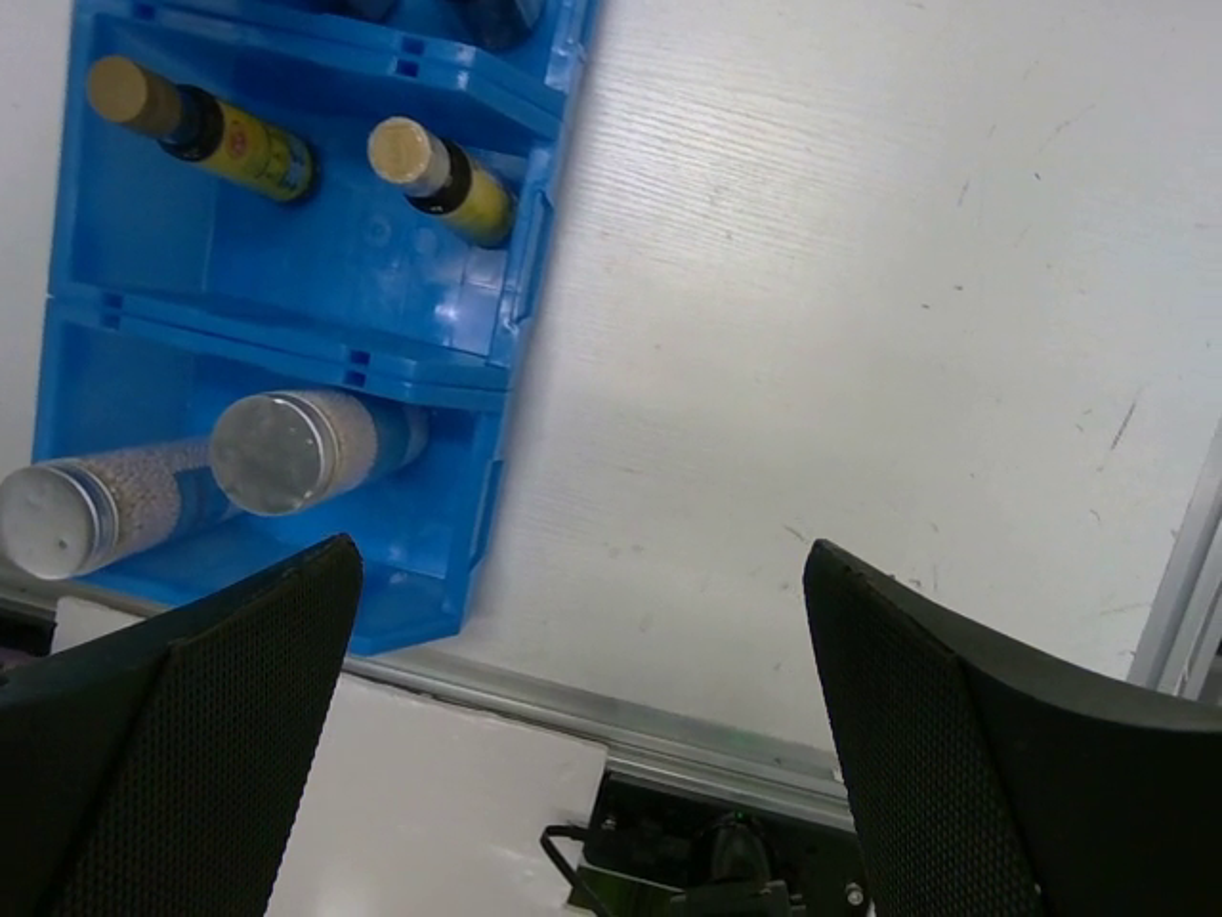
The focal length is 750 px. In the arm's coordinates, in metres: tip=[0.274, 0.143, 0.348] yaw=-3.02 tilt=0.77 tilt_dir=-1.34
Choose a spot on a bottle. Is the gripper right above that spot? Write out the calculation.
Bottle: pixel (197, 128)
Where the gripper would land: (656, 430)
Error right in the picture: about -0.219 m
Error up in the picture: about 0.152 m
Picture right, in the arm's axes = (cos(yaw), sin(yaw)) = (cos(-3.02), sin(-3.02)) = (-0.993, -0.121)
Picture up, in the arm's axes = (-sin(yaw), cos(yaw)) = (0.121, -0.993)
Move = error right * picture right + error up * picture up = -0.219 * (-0.993, -0.121) + 0.152 * (0.121, -0.993) = (0.236, -0.124) m
New position = tip + move = (0.274, 0.143) + (0.236, -0.124) = (0.510, 0.019) m
Distance to move = sqrt(0.236^2 + (-0.124)^2) = 0.267 m
Lined up (within 0.02 m)? 0.267 >= 0.02, so no
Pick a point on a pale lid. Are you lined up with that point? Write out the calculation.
Pale lid: pixel (134, 96)
Where the gripper would land: (656, 430)
Error right in the picture: about -0.223 m
Error up in the picture: about 0.154 m
Picture right, in the arm's axes = (cos(yaw), sin(yaw)) = (cos(-3.02), sin(-3.02)) = (-0.993, -0.121)
Picture up, in the arm's axes = (-sin(yaw), cos(yaw)) = (0.121, -0.993)
Move = error right * picture right + error up * picture up = -0.223 * (-0.993, -0.121) + 0.154 * (0.121, -0.993) = (0.240, -0.126) m
New position = tip + move = (0.274, 0.143) + (0.240, -0.126) = (0.514, 0.017) m
Distance to move = sqrt(0.240^2 + (-0.126)^2) = 0.271 m
Lined up (within 0.02 m)? 0.271 >= 0.02, so no
